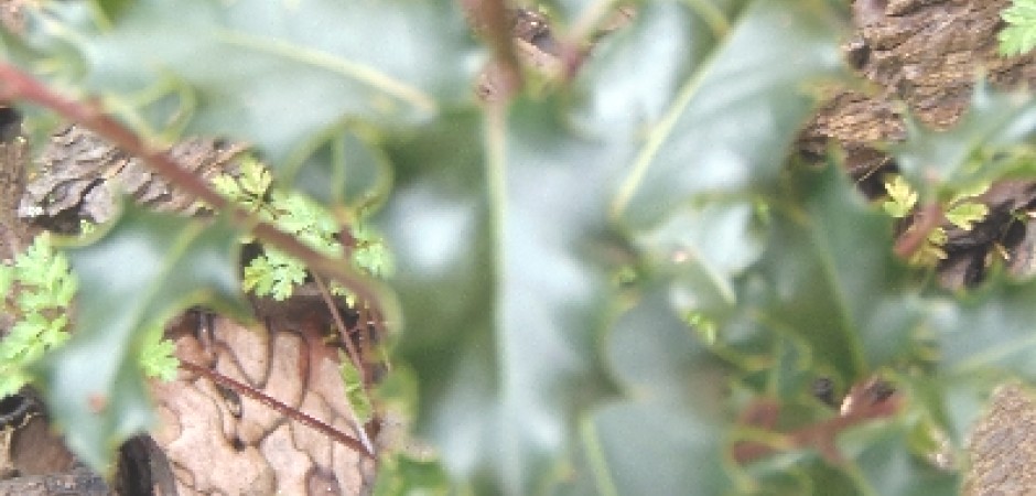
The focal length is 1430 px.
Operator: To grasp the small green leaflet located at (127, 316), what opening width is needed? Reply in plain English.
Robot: My estimate is 0.03 metres.
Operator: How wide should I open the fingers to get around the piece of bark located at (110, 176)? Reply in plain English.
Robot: Looks like 0.02 metres.
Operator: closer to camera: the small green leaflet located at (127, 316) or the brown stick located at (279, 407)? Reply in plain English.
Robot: The small green leaflet, it seems.
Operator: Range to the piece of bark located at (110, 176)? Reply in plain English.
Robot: Maybe 0.42 metres.
